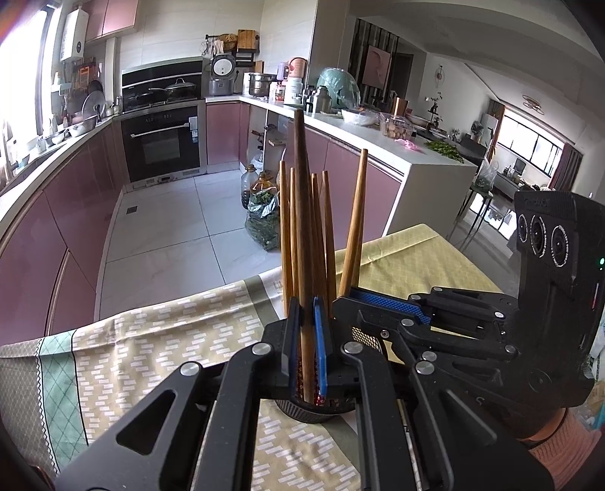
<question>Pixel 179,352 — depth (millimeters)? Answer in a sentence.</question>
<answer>Along the camera's viewing axis, pixel 179,352 is 216 millimeters out.</answer>
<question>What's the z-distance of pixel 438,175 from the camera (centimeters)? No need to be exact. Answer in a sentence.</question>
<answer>Pixel 438,175 appears at a camera distance of 70 centimeters.</answer>
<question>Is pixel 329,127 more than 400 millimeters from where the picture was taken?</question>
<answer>yes</answer>
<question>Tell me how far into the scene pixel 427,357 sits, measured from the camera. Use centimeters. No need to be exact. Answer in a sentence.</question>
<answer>Pixel 427,357 sits 8 centimeters from the camera.</answer>
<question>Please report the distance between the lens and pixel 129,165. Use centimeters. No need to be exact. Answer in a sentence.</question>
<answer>In this image, the depth of pixel 129,165 is roughly 163 centimeters.</answer>
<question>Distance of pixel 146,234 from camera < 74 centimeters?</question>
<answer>no</answer>
